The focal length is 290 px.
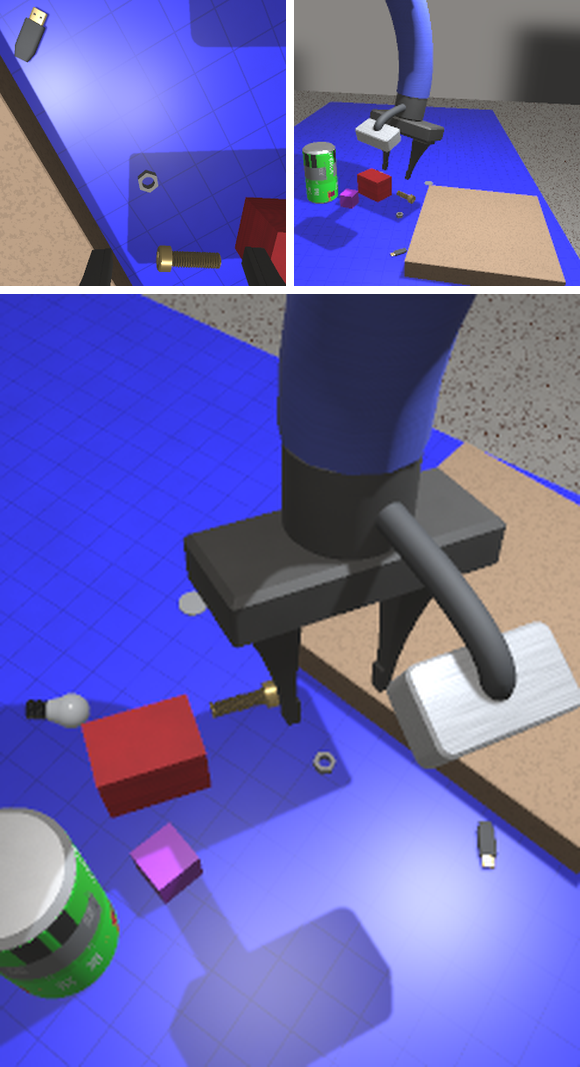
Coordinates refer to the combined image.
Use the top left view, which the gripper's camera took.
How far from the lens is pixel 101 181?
203mm

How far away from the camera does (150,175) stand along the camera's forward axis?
0.197 meters

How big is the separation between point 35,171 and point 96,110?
0.054 metres

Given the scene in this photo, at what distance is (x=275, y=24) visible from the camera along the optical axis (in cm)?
18.4

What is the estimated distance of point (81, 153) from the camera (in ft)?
0.648

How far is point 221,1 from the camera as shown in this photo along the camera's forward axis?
17.9cm

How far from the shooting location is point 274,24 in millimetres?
184

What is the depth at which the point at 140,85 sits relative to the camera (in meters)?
0.189

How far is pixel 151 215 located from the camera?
0.213m

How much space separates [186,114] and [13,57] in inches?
4.36

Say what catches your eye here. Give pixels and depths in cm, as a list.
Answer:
- plug (30, 35): 17.3 cm
- bolt (185, 259): 20.9 cm
- nut (148, 186): 20.3 cm

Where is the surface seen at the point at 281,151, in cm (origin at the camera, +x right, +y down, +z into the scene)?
(9.9, 0.7, 20.6)

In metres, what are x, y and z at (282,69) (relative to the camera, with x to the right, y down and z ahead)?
(0.091, -0.047, 0.192)
